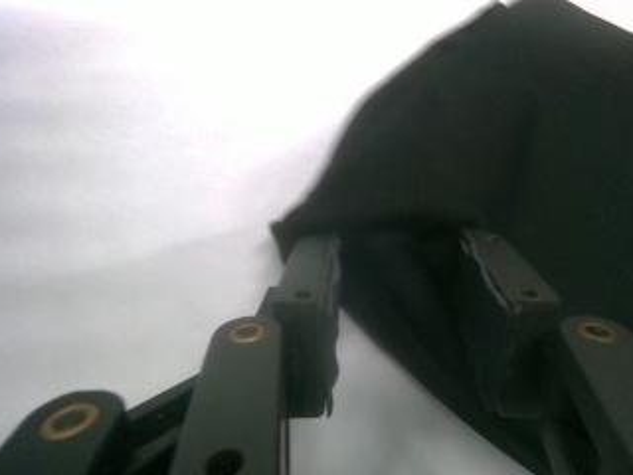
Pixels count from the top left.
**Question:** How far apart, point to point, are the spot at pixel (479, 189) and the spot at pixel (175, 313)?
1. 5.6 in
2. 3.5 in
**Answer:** 2.

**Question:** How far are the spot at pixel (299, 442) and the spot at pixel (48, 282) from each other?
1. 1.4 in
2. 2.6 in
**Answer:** 2.

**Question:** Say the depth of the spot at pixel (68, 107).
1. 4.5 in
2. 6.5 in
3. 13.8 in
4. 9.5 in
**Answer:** 1.

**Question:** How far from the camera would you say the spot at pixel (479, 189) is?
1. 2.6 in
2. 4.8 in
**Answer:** 2.

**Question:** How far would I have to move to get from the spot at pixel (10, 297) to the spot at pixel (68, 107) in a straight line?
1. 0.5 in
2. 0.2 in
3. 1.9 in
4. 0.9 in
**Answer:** 3.

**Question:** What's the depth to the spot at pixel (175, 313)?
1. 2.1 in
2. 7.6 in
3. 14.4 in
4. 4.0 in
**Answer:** 4.

